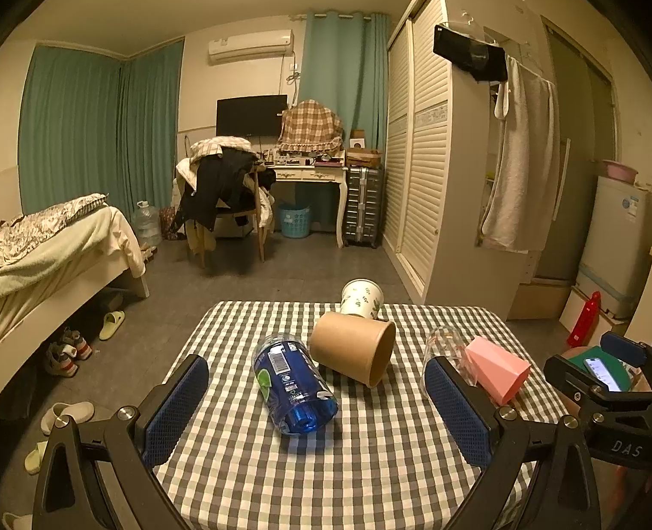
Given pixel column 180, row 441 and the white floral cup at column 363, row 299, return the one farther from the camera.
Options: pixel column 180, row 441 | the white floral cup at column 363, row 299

the white floral cup at column 363, row 299

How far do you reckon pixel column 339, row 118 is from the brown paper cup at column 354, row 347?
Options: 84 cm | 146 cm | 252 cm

252 cm

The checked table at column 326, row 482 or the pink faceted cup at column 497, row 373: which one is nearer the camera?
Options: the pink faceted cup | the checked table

the checked table

